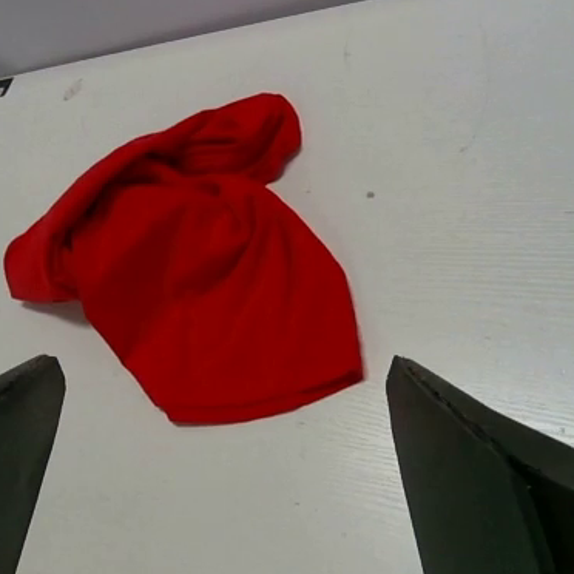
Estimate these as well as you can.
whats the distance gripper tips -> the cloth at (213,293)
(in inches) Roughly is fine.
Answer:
Approximately 13 in.
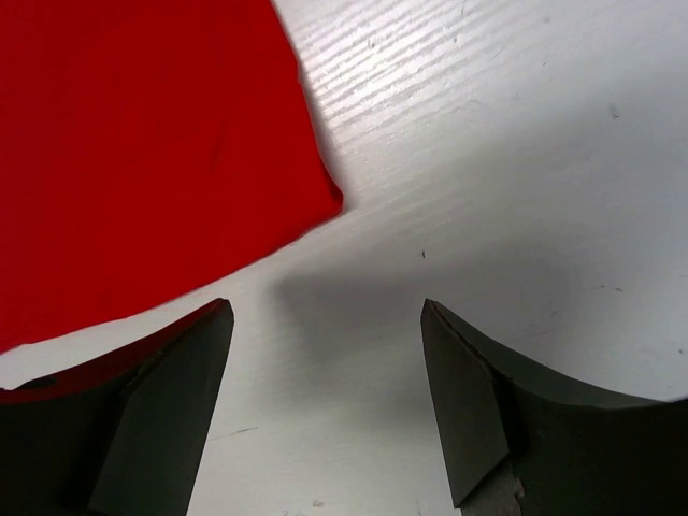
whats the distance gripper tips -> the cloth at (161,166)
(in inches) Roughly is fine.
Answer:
Approximately 4 in.
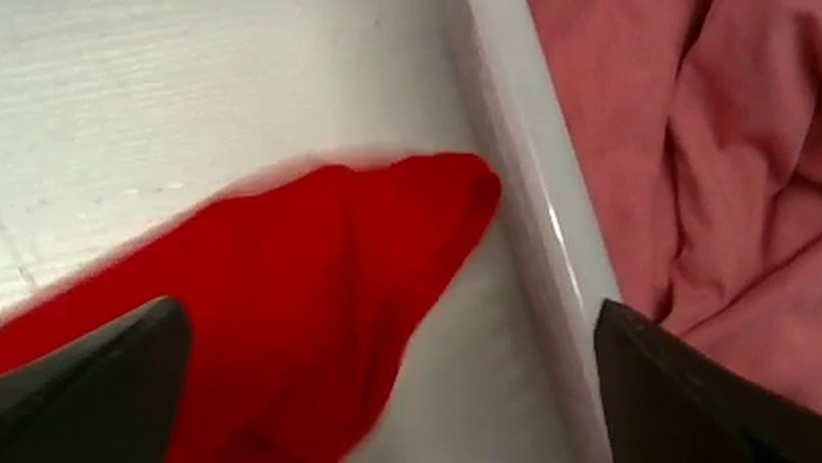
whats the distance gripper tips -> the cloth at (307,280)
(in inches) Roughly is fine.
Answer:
Approximately 4 in.
